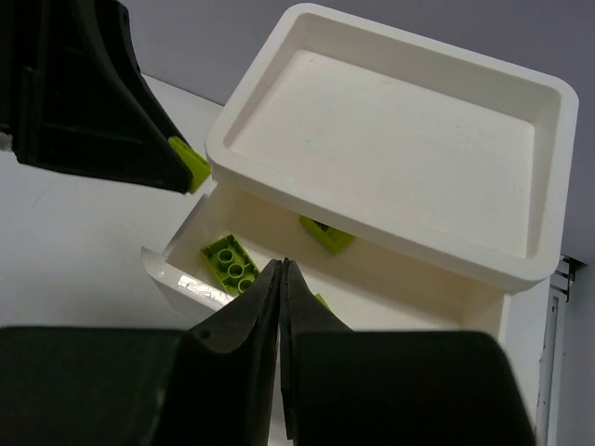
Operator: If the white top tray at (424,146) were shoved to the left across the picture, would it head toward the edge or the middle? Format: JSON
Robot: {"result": "the middle"}
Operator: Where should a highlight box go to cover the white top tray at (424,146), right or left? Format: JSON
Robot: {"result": "right"}
